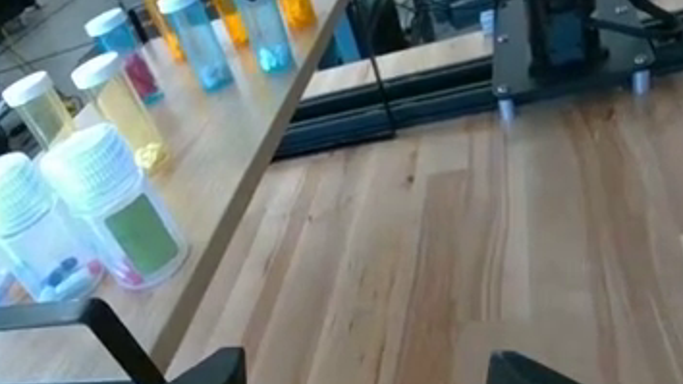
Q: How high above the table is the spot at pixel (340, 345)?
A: 0.000 m.
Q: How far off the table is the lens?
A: 0.277 m.
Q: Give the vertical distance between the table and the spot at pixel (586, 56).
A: 0.026 m.
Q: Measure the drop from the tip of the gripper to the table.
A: 0.194 m.
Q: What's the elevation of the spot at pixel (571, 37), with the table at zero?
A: 0.046 m.
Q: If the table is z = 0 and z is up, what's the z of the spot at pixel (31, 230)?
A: 0.177 m.
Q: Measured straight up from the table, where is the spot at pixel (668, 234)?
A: 0.000 m.
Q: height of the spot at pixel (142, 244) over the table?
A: 0.163 m.
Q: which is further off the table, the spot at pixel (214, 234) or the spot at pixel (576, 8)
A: The spot at pixel (214, 234).
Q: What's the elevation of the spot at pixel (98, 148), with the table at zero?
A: 0.200 m.
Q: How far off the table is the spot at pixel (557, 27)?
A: 0.056 m.
